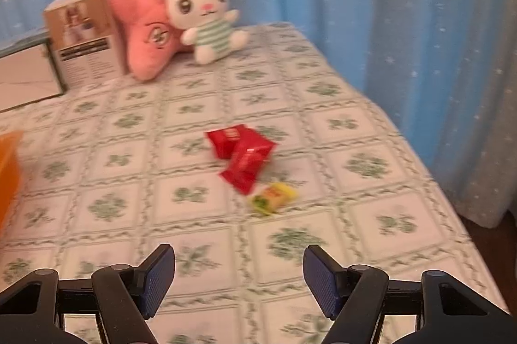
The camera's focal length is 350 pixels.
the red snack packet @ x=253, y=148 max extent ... 2.5 inches
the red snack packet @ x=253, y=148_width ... 1.4 inches
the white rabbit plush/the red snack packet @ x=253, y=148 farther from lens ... the white rabbit plush
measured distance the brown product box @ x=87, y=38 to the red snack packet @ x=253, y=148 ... 18.0 inches
